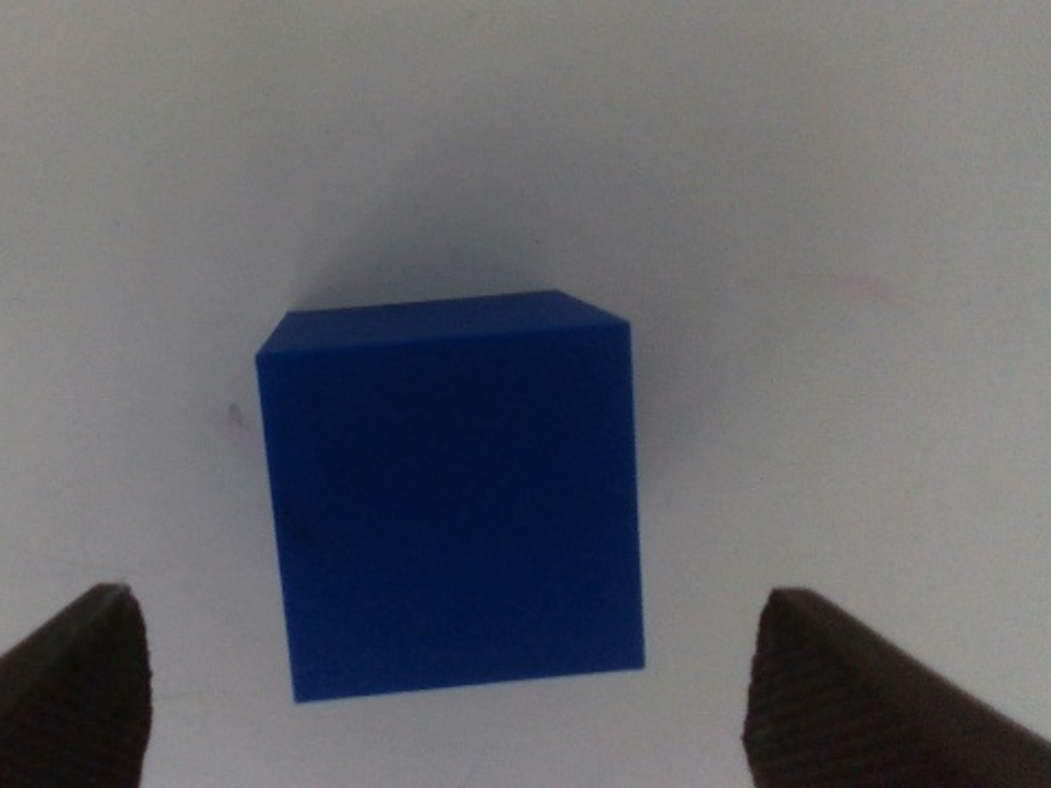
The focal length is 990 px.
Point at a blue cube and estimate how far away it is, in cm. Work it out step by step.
Location: (449, 403)
Edge pixels: (275, 509), (632, 473)
Apparent size = sqrt((632 - 275)^2 + (509 - 473)^2) = 359 px
Real size: about 4.8 cm
Depth = focal length * real size / apparent size = 990 * 4.8 / 359 = 13.2 cm
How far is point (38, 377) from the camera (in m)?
0.18
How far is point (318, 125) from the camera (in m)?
0.17
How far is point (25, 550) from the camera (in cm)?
18.3
